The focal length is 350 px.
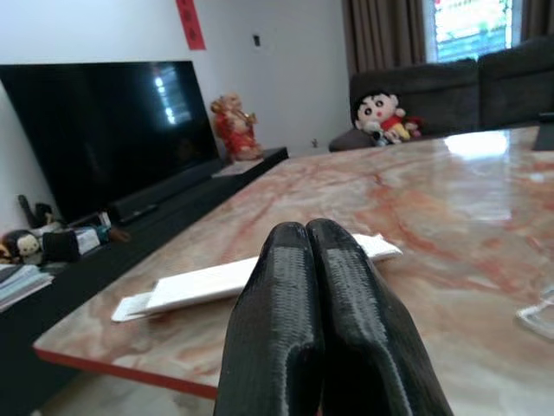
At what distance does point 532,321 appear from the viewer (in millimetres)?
286

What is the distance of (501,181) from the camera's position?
57.3 centimetres

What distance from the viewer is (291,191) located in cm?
78.8

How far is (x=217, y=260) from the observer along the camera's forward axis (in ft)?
1.745

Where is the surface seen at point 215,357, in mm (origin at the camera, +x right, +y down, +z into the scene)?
(-62, 143, 330)

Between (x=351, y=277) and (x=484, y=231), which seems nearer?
(x=351, y=277)

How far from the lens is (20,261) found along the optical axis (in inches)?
45.91

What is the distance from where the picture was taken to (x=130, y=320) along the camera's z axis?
42.6cm

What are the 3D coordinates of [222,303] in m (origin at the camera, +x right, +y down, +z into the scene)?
(-0.070, 0.114, 0.414)

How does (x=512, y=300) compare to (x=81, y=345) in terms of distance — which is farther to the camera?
(x=81, y=345)

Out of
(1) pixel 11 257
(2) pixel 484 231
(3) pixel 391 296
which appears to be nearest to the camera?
(3) pixel 391 296

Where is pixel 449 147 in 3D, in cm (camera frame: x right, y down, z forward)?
(41.0, -14.6, 83.0)

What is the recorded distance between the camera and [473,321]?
300mm

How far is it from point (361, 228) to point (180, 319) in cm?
28.6

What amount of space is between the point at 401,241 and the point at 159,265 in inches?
14.83

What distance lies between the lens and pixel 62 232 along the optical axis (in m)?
1.097

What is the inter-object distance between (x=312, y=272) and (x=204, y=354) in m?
0.310

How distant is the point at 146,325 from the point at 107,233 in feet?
3.066

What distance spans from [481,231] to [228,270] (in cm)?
32.1

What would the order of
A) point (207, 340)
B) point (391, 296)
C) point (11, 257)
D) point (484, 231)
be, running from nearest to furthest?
point (391, 296) < point (207, 340) < point (484, 231) < point (11, 257)

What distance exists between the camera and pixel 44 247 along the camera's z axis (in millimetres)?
1134

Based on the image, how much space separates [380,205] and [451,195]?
0.376 ft

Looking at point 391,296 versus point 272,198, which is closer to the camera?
point 391,296
